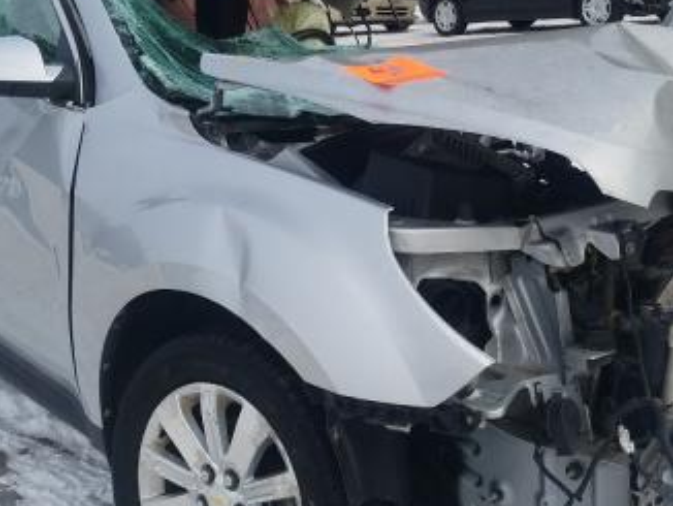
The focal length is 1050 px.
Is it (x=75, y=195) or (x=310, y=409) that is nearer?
(x=310, y=409)

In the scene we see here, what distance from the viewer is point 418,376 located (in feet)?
6.98

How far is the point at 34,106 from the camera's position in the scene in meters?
3.07

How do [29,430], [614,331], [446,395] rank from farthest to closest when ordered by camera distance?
[29,430] > [614,331] > [446,395]

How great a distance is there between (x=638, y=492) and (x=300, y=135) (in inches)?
46.8

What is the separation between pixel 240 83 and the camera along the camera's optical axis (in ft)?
8.64

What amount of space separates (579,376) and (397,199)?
1.88 ft

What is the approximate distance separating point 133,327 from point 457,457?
0.89 m

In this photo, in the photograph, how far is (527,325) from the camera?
7.75ft

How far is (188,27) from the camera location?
11.5ft

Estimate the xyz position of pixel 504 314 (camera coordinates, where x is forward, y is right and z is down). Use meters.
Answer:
(2.35, 0.37, 0.14)

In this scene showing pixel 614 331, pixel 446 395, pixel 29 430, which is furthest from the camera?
pixel 29 430

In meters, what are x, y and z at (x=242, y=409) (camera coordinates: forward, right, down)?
(2.43, -0.22, 0.36)

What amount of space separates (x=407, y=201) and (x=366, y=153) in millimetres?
277

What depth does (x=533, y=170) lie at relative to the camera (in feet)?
9.06

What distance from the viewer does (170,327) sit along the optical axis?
2676 millimetres

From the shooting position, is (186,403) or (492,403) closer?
(492,403)

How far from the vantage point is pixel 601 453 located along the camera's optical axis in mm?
2335

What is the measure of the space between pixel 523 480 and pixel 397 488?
0.97 feet

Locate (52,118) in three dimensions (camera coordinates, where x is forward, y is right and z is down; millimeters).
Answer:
(2987, -816, -386)

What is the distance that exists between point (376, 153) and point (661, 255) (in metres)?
0.80

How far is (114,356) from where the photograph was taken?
2766 mm

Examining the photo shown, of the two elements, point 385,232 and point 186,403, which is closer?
point 385,232
